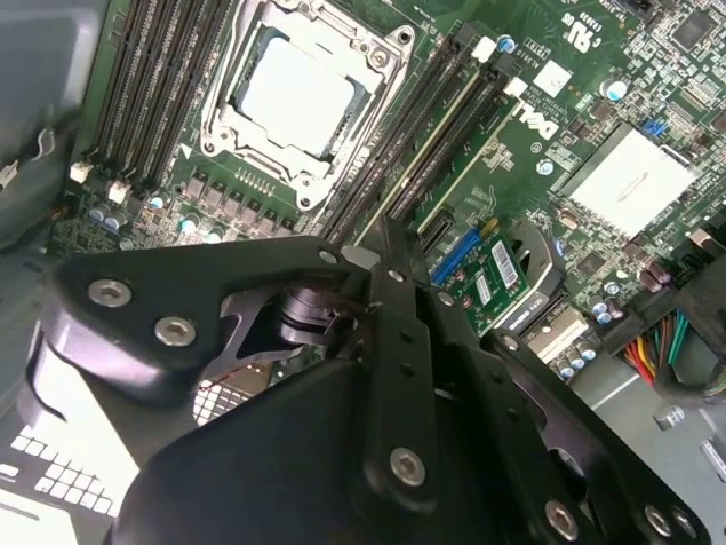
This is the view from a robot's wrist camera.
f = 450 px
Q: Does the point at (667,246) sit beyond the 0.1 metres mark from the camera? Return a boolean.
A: true
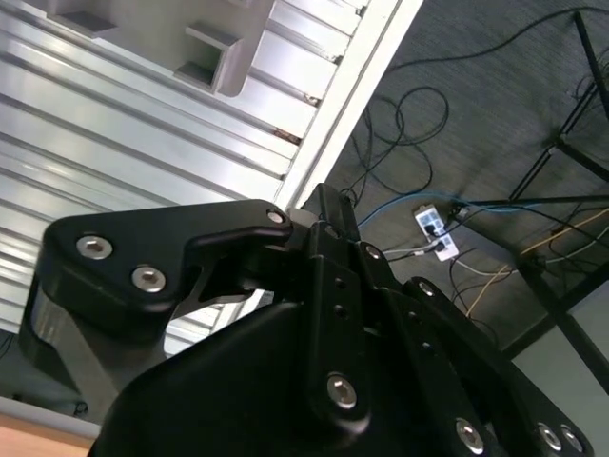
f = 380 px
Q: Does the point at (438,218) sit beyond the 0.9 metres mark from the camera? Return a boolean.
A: true
